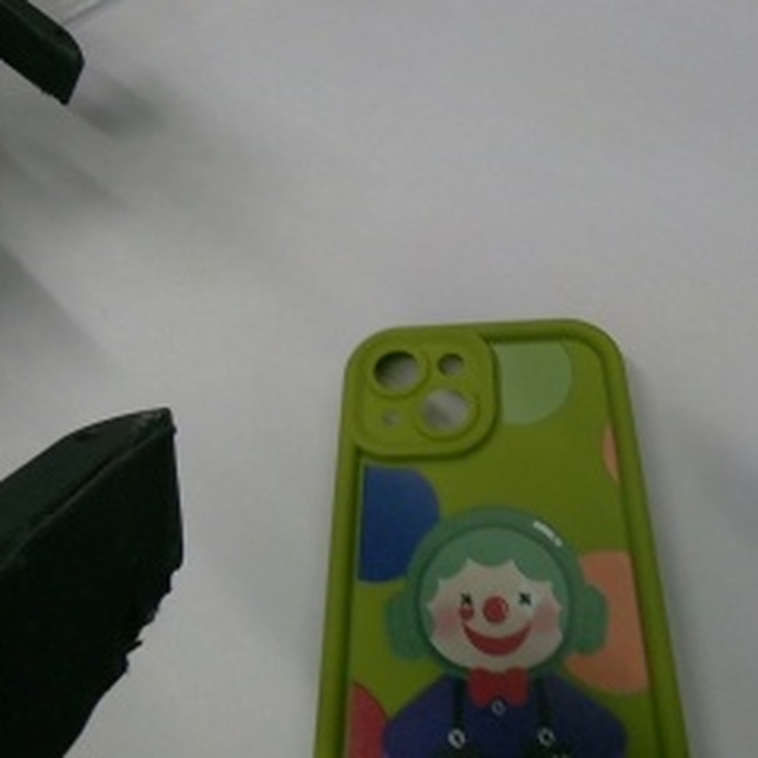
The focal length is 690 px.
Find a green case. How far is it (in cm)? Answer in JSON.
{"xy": [497, 652], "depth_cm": 14.5}
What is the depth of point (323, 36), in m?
0.287
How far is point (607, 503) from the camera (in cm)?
16.1
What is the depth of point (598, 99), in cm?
24.9
